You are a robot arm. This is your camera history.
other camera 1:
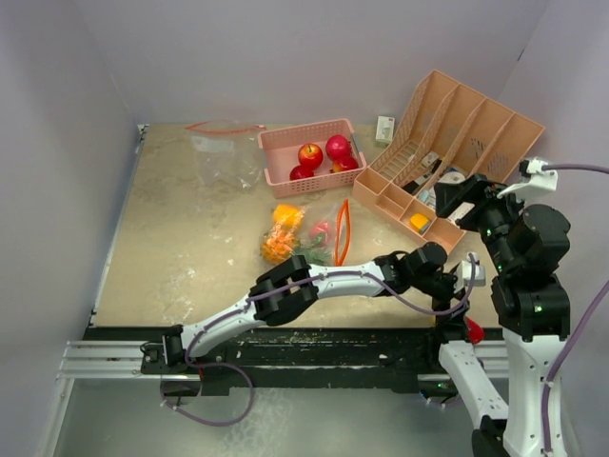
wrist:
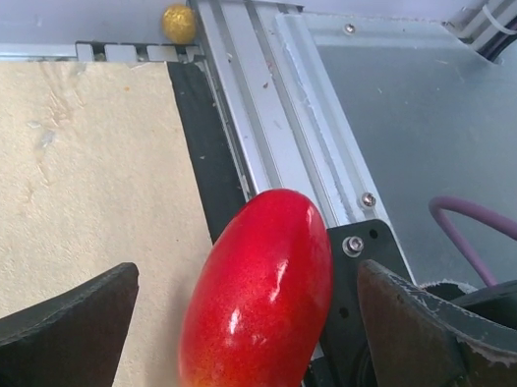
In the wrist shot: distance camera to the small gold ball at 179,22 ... 0.28 m.
